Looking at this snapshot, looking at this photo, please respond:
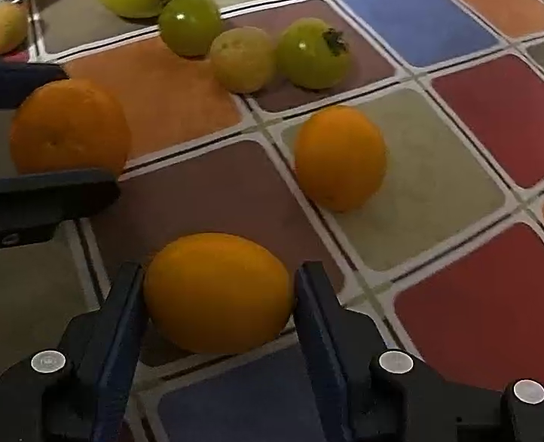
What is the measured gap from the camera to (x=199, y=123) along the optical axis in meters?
0.175

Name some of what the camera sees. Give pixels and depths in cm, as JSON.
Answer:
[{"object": "yellow-orange fruit", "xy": [218, 291], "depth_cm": 10.6}]

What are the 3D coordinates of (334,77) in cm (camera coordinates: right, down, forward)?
(2.5, -5.6, 17.7)

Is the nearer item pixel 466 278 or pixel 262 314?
pixel 262 314

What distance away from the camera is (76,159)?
130 mm

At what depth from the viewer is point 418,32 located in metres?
0.215

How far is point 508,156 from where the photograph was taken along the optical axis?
17.7 cm

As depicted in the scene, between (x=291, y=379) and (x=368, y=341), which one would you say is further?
(x=291, y=379)

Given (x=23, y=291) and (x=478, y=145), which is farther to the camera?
(x=478, y=145)

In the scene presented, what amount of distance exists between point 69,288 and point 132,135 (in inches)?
2.56

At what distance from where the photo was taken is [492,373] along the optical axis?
132 mm

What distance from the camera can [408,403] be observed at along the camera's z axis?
7.2cm

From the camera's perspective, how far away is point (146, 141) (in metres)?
0.169

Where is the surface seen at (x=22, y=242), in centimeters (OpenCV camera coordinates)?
(-6.5, 0.8, 11.1)

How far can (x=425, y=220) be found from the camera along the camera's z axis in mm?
159

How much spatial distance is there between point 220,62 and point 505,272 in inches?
5.23

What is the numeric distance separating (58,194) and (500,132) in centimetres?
17.5

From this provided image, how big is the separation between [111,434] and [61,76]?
120 millimetres
